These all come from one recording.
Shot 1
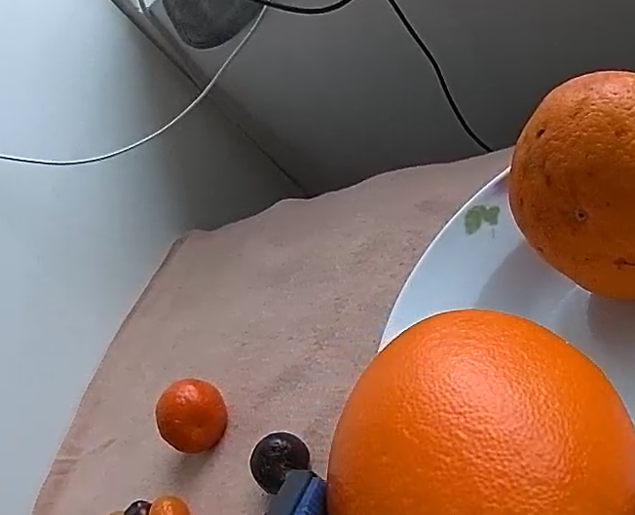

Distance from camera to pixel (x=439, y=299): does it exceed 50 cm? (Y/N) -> N
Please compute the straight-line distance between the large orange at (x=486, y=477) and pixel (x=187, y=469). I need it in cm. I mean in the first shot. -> Close to 27.8 cm.
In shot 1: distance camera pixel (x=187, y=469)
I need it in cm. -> Somewhere near 32.7 cm.
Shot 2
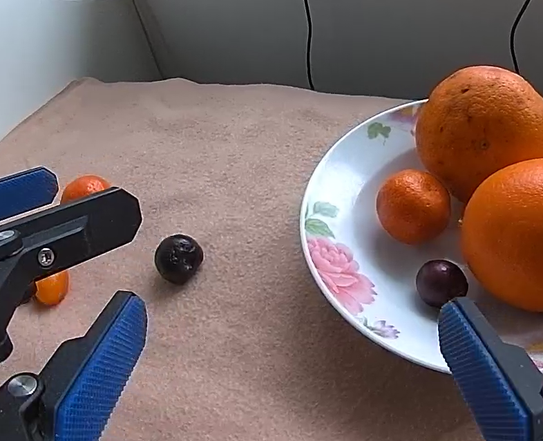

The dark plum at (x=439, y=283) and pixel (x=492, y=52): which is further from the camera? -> Farther: pixel (x=492, y=52)
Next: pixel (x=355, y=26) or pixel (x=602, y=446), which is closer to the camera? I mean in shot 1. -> Pixel (x=602, y=446) is in front.
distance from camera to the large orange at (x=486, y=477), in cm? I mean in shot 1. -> Somewhere near 8.4 cm.
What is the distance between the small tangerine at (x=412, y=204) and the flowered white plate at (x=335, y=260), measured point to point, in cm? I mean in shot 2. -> I get 4.4 cm.
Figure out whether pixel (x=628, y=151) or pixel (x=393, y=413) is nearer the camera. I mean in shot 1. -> Going with pixel (x=393, y=413).
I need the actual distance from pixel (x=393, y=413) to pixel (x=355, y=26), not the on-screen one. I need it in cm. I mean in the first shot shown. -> Roughly 41.3 cm in a straight line.
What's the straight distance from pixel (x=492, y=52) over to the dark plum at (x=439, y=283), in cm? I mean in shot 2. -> Approximately 30.8 cm.
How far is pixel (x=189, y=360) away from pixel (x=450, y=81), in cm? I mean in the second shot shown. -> ~19.1 cm
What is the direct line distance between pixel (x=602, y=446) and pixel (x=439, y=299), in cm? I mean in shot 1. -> Somewhere around 13.5 cm.
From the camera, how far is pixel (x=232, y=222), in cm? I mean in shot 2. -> Close to 25.5 cm.
